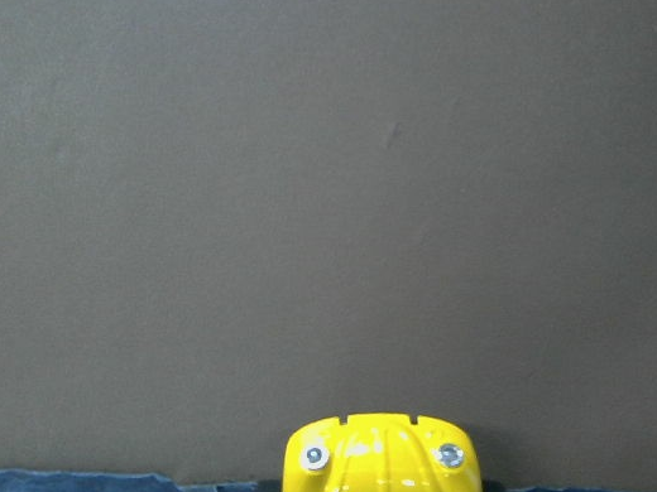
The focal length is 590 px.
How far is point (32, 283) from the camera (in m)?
0.179
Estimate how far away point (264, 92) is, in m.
0.183
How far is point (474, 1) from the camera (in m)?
0.183
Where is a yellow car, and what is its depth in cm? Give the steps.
Position in the image: (361, 454)
Opposite edges: (286, 456), (475, 456)
Apparent span = 475 - 286 = 189 px
Physical span ~ 4.4 cm
Depth = focal length * physical span / apparent span = 590 * 4.4 / 189 = 13.7 cm
